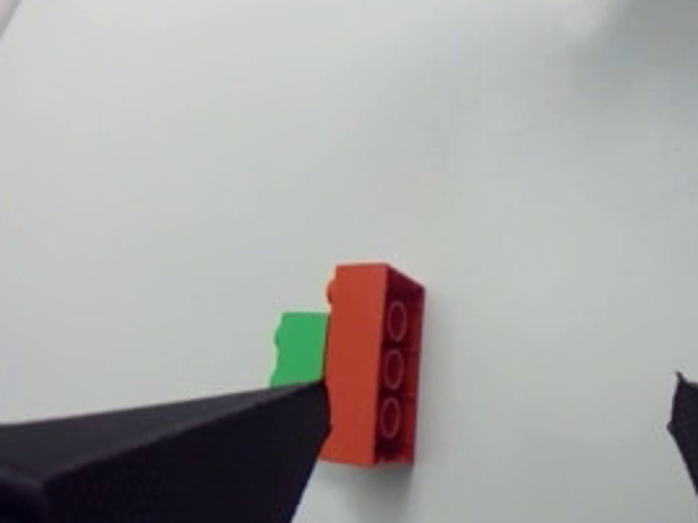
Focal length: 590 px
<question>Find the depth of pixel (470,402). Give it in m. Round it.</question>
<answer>Approximately 0.19 metres</answer>
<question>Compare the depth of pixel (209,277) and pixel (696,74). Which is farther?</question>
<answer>Pixel (209,277)</answer>
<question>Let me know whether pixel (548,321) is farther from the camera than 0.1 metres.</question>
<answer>Yep</answer>
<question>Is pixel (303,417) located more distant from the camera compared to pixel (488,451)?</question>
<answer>Nope</answer>
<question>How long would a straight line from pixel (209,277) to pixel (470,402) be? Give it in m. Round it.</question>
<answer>Approximately 0.13 metres</answer>
